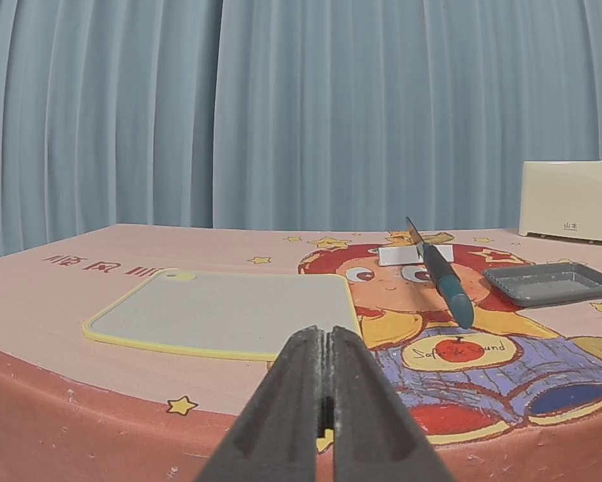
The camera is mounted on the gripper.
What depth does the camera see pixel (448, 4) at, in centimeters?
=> Roughly 102.0cm.
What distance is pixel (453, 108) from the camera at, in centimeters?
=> It's about 111.7cm away.
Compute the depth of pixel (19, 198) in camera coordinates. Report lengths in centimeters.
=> Looks like 136.7cm.
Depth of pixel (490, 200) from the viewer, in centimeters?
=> Pixel (490, 200) sits about 117.3cm away.
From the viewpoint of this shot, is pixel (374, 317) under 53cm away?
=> yep
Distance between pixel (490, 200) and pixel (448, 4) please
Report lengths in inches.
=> Best guess: 31.3in.
